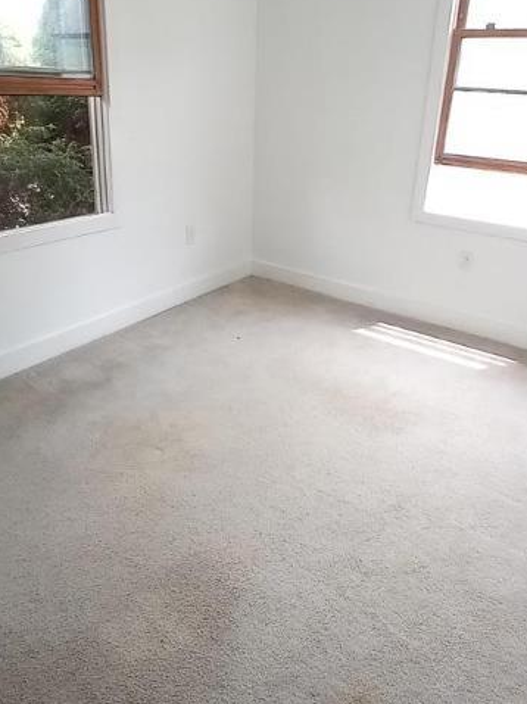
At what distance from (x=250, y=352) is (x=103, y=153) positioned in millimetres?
1306

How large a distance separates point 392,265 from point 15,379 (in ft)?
7.39

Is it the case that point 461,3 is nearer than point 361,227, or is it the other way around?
point 461,3

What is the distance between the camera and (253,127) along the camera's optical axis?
3581 millimetres

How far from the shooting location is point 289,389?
2653 millimetres

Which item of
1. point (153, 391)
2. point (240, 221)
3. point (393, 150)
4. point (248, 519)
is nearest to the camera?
point (248, 519)

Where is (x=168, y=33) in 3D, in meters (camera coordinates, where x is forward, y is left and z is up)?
(2.79, 0.52, 1.76)

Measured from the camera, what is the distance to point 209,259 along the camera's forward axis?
3.66m

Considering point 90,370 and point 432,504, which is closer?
point 432,504

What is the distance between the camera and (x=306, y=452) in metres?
2.24

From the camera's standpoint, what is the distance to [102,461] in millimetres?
2153

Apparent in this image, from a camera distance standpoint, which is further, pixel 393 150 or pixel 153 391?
pixel 393 150

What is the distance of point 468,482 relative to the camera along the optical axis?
2.11 m

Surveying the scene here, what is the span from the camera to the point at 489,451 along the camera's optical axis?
2.27 metres

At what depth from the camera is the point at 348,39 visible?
3003mm

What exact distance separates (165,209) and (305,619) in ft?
7.76

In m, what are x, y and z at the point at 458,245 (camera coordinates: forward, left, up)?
(3.13, -1.17, 0.64)

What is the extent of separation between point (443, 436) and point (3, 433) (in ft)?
6.00

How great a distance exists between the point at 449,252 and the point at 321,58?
1.44 m

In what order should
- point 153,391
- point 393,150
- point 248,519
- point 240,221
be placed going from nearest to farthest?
point 248,519 < point 153,391 < point 393,150 < point 240,221

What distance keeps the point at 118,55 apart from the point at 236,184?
123 centimetres

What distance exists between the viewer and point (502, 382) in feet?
9.06

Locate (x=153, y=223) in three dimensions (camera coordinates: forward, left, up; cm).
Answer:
(315, 65, 78)
